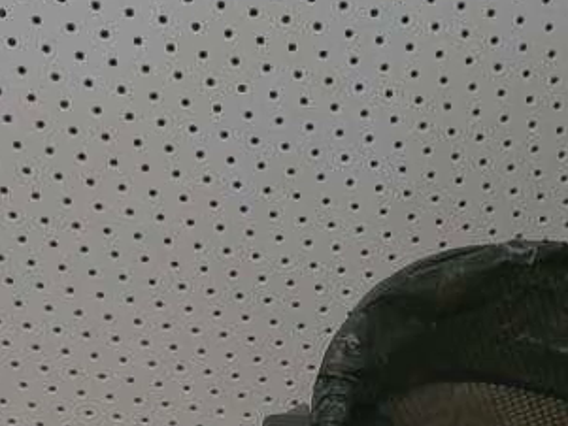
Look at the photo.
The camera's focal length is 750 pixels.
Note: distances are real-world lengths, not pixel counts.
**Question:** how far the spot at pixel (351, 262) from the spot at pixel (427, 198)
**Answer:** 6.2 cm.

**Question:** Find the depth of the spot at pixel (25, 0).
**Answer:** 40.8 cm.

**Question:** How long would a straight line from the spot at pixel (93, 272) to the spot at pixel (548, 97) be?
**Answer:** 29.8 cm.

